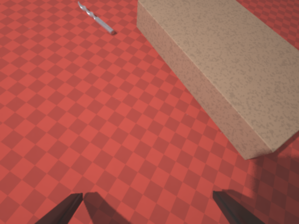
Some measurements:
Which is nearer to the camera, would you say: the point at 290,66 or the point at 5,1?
point at 290,66
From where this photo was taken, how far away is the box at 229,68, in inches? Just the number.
6.4
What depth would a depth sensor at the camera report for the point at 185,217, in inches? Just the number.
5.2
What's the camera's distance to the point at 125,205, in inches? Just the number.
5.1
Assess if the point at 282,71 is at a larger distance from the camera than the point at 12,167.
yes
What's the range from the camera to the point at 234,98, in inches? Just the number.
5.8
